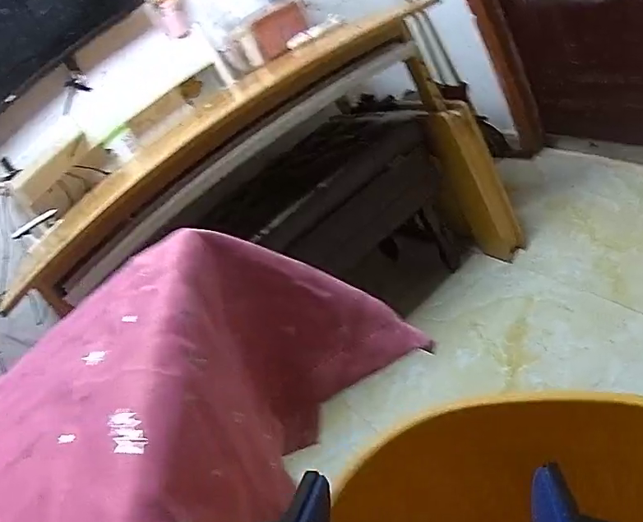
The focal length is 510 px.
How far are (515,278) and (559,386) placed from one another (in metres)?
0.406

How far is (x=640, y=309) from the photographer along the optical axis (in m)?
0.971

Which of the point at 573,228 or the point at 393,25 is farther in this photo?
the point at 573,228

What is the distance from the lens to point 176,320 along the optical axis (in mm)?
249

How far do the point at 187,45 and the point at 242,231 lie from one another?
753mm

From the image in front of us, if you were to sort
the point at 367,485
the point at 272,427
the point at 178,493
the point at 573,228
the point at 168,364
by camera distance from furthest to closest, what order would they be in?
the point at 573,228 → the point at 272,427 → the point at 367,485 → the point at 168,364 → the point at 178,493

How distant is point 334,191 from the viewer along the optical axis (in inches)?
44.88

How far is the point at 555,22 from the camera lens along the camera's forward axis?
1370 millimetres

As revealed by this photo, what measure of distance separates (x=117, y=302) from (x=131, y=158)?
117.2 cm

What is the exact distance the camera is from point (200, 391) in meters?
0.221

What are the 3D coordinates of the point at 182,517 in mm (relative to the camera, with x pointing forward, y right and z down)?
(157, -53, 87)

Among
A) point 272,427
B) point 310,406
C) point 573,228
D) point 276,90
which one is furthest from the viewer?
point 573,228

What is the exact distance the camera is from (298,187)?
1173 mm

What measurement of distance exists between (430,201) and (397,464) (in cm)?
118.7

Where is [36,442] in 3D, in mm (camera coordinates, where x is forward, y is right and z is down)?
(225, -156, 85)

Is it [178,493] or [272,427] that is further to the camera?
[272,427]

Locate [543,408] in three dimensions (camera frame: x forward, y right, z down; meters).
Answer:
(0.215, 0.105, 0.069)

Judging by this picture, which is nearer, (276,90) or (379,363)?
(379,363)

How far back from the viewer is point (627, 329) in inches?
37.44

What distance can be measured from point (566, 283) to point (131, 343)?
116.6 centimetres

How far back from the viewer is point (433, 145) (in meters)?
1.248

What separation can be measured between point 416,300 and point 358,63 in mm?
683

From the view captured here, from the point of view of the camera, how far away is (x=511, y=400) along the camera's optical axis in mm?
223
